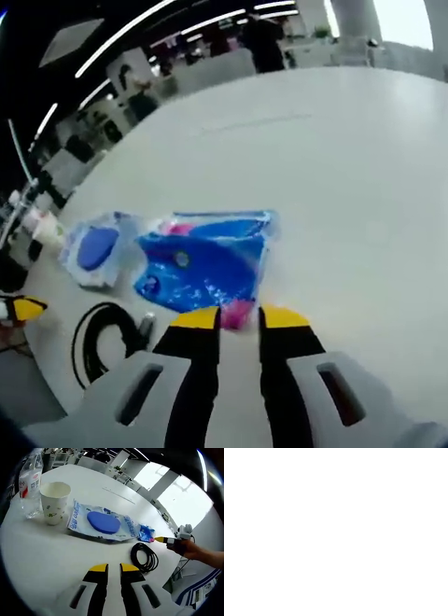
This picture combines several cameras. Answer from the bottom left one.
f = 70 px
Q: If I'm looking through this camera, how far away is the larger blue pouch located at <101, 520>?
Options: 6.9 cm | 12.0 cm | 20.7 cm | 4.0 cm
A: 20.7 cm
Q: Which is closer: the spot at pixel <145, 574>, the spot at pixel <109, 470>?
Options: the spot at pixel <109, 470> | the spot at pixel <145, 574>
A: the spot at pixel <145, 574>
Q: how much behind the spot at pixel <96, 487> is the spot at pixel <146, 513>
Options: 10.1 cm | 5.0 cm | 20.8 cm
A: 20.8 cm
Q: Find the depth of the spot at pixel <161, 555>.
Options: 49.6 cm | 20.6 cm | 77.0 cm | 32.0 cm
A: 32.0 cm
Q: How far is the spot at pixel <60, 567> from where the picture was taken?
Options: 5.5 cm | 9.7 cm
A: 9.7 cm
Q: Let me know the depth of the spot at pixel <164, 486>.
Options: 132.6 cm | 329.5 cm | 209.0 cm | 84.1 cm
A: 209.0 cm
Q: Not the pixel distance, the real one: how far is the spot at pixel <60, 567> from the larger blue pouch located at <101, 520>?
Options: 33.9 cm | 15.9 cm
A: 15.9 cm
